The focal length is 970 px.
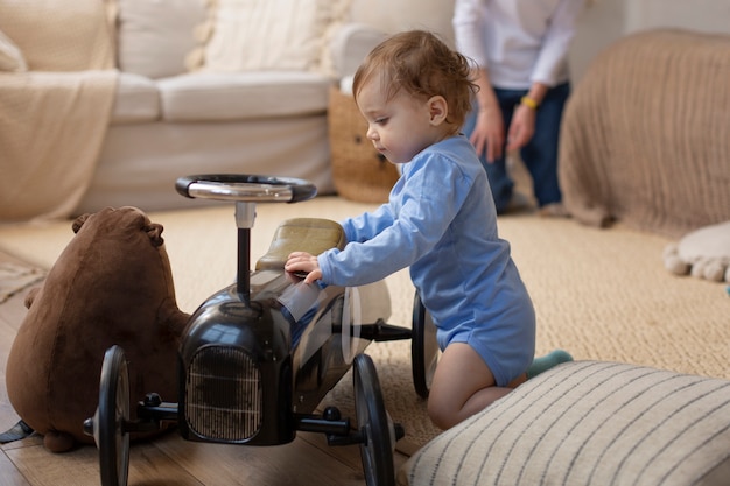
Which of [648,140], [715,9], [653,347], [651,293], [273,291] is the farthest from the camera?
[715,9]

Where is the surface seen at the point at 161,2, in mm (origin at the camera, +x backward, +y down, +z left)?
(-3266, -810, 686)

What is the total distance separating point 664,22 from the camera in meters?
3.79

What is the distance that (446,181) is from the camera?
1188 millimetres

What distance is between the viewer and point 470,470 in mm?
1070

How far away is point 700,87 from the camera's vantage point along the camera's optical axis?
2482 millimetres

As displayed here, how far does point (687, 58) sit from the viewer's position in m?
2.55

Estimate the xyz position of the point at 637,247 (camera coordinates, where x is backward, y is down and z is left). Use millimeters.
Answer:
(-2529, 12, -711)

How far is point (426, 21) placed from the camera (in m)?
3.29

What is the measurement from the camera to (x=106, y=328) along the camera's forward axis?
1229 mm

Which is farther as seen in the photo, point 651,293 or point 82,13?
point 82,13

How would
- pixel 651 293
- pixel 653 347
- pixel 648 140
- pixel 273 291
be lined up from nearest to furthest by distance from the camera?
pixel 273 291 → pixel 653 347 → pixel 651 293 → pixel 648 140

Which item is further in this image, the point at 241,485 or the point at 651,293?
the point at 651,293

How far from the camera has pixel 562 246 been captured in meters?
2.55

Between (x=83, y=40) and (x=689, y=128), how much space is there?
1842 millimetres

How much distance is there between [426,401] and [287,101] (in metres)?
1.87

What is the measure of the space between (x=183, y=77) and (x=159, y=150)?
284mm

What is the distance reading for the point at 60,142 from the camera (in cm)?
281

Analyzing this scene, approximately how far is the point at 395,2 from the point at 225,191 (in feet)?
7.97

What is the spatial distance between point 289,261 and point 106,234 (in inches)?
10.1

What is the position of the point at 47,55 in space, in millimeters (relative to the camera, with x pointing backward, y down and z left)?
(-2979, -578, 978)

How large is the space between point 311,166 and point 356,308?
1.92 metres

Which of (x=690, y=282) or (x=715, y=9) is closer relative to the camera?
(x=690, y=282)
